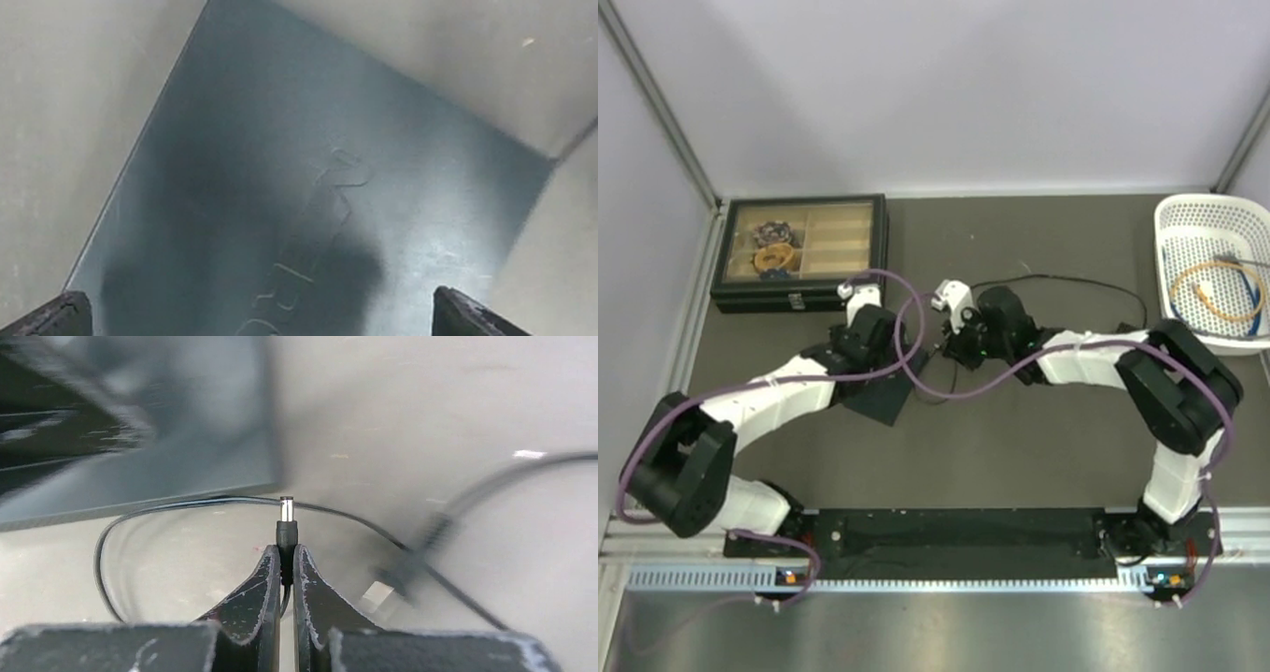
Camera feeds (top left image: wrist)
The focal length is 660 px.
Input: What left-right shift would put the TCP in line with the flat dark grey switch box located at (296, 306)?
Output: 9 mm to the right
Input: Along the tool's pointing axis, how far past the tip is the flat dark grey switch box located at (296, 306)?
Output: 10 mm
